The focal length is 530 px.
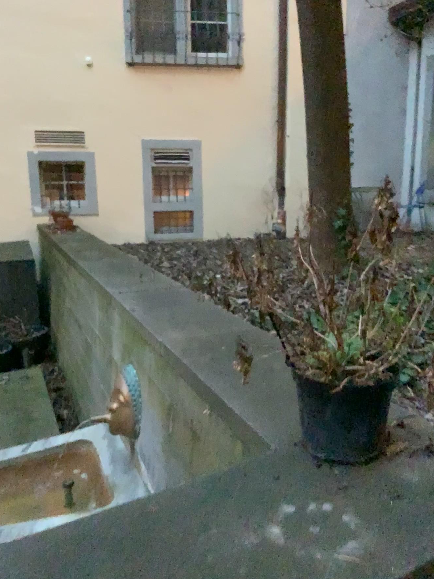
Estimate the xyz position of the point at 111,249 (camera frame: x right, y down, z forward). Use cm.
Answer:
(-92, -35, 461)

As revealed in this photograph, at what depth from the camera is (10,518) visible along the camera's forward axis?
8.43 feet

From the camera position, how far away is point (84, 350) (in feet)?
13.7

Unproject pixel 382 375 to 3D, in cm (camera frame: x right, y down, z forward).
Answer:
(41, 21, 131)

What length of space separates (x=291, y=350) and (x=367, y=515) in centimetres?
42

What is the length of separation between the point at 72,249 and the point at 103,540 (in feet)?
12.9

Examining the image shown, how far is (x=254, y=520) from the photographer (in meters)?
1.10

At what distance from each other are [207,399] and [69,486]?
139cm

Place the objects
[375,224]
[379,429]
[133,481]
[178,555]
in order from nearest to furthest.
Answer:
1. [178,555]
2. [375,224]
3. [379,429]
4. [133,481]

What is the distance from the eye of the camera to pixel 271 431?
1477mm

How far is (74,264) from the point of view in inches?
171

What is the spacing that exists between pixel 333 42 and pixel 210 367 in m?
2.87

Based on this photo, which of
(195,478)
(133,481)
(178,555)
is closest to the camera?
(178,555)

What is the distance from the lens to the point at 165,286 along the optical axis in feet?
10.6

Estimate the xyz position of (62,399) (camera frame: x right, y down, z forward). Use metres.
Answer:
(-1.31, 0.93, 4.49)

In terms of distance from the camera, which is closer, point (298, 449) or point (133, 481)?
point (298, 449)

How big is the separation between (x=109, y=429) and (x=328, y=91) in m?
2.79

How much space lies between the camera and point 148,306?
9.24 feet

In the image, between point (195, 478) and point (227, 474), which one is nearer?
point (227, 474)

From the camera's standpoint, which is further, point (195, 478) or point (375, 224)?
point (195, 478)

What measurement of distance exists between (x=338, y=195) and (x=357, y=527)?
3341mm

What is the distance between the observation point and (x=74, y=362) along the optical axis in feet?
14.8

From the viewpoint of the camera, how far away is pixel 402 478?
1235 millimetres
